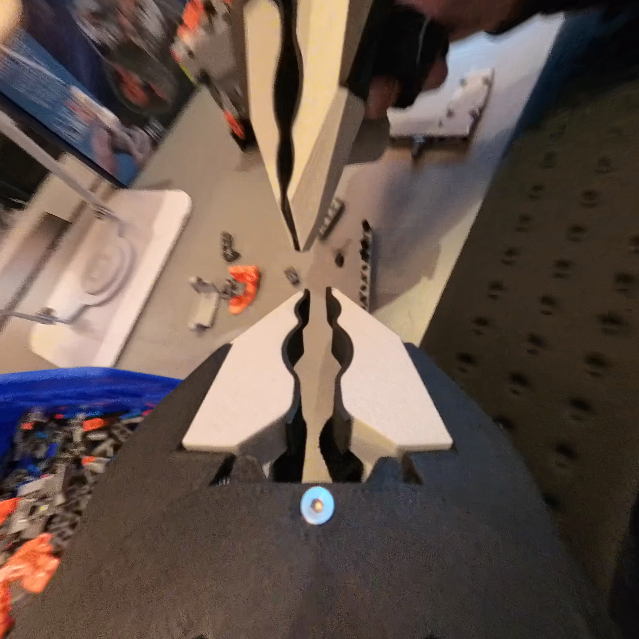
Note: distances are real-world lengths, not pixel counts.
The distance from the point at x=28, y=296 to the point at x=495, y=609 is 53.5 cm.
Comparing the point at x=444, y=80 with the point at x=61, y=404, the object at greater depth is the point at x=61, y=404.
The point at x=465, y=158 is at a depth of 19.9 cm.
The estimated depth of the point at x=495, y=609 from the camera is 3.8 cm.
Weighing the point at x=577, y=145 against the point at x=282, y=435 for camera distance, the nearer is the point at x=282, y=435.
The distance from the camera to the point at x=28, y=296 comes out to 36.3 cm.
